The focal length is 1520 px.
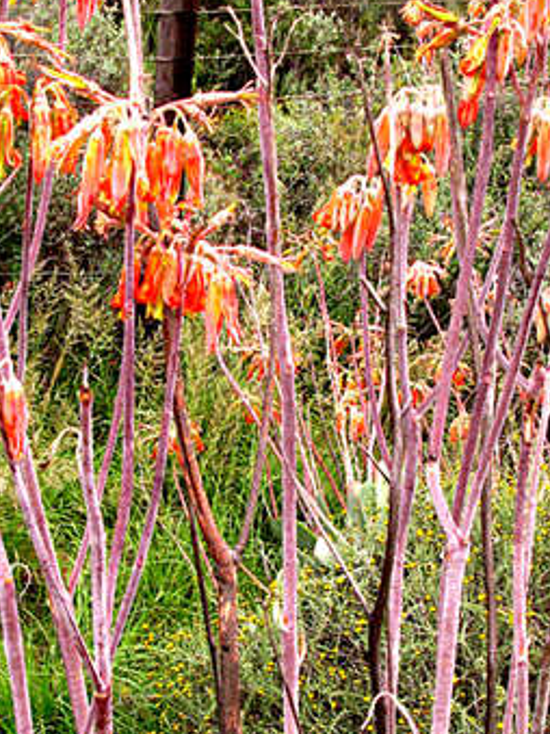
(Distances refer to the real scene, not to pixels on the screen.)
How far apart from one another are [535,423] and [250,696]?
1213 mm

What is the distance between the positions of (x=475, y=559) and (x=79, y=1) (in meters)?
1.88

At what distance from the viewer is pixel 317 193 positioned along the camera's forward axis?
245 inches

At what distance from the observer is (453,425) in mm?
2518

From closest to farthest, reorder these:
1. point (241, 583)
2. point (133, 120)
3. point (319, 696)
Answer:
point (133, 120) → point (319, 696) → point (241, 583)

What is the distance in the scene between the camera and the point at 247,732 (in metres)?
2.99

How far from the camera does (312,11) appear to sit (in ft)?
26.0

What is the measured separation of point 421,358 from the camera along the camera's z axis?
2644 millimetres

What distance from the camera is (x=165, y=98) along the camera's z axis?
5.75 m

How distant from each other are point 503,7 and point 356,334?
1683 mm

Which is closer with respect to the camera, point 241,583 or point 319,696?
point 319,696

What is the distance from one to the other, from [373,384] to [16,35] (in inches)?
27.8

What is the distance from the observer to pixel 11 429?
4.15 feet

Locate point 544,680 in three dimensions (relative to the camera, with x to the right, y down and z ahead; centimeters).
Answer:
(32, 37, 179)

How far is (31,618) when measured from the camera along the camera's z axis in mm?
3596

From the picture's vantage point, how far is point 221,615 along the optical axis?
1.80 m

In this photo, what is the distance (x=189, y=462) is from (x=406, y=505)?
0.25 m

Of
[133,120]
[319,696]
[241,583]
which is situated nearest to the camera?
[133,120]

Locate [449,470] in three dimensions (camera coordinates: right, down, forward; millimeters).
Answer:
(331, 199, 2907)

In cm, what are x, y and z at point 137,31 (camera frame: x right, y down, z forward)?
(-13, -32, 151)

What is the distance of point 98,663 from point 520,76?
796 mm

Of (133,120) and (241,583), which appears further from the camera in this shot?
(241,583)
